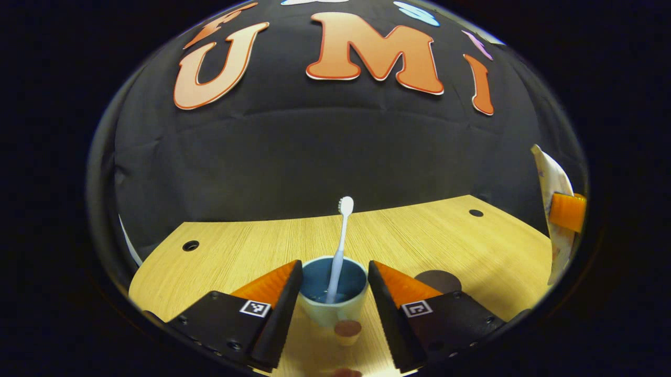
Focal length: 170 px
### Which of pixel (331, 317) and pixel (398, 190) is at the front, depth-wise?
pixel (331, 317)

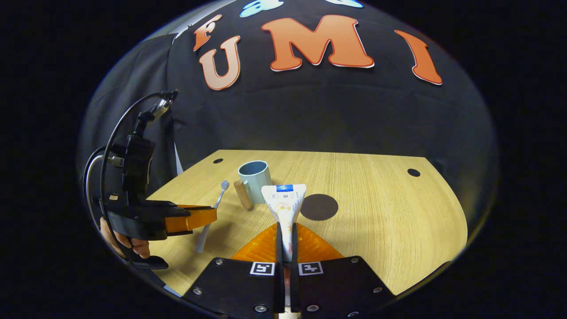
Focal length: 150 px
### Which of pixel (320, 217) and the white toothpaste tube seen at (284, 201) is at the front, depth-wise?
the white toothpaste tube seen at (284, 201)

